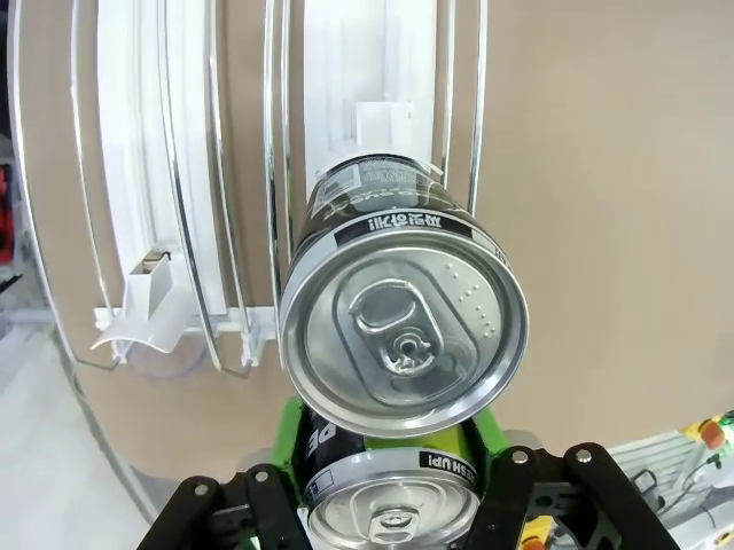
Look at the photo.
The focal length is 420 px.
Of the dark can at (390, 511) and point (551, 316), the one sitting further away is point (551, 316).
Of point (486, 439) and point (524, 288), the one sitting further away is point (524, 288).
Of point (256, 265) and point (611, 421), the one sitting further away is point (611, 421).
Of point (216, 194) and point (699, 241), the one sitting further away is point (699, 241).
